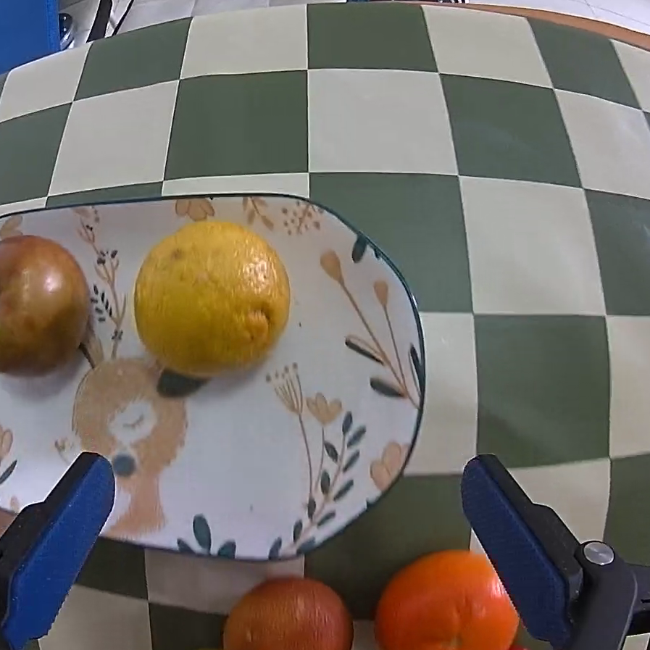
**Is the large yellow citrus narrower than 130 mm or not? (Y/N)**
Y

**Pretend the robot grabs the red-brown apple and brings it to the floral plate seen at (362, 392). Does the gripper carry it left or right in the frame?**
right

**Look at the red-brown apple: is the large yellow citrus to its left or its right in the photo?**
right

